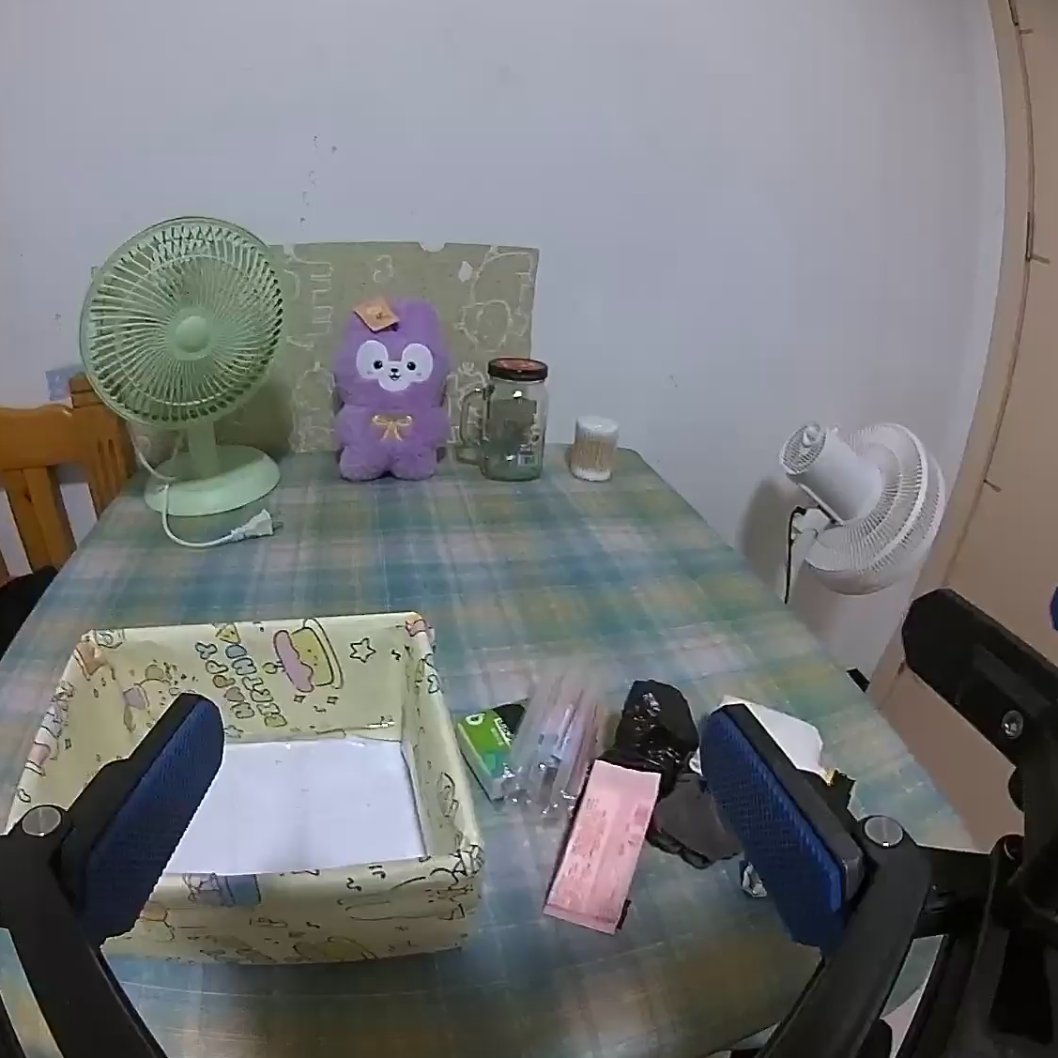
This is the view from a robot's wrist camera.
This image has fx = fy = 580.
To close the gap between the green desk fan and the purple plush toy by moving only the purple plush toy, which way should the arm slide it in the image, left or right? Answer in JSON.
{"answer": "left"}
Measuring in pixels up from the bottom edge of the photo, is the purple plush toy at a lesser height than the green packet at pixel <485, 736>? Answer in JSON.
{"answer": "no"}
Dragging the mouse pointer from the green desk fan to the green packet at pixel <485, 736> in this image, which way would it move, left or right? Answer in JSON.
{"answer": "right"}
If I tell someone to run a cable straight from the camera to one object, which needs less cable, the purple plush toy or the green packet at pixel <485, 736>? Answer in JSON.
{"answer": "the green packet"}
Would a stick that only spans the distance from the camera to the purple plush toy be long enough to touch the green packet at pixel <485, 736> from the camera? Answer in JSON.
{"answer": "yes"}
